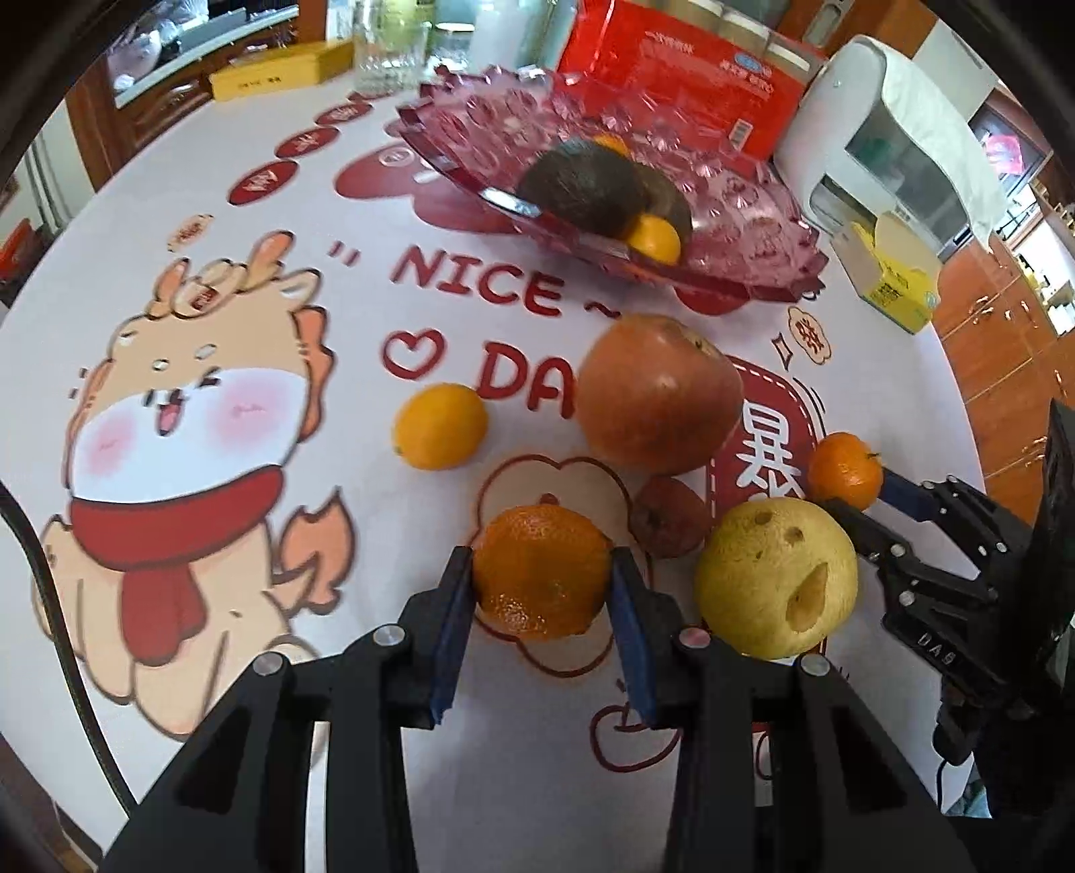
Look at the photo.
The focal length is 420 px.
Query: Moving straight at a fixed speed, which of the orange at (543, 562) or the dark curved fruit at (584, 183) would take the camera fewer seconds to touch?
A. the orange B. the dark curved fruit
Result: A
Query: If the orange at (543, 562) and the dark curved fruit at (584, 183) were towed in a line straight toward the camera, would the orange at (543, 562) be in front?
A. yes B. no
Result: A
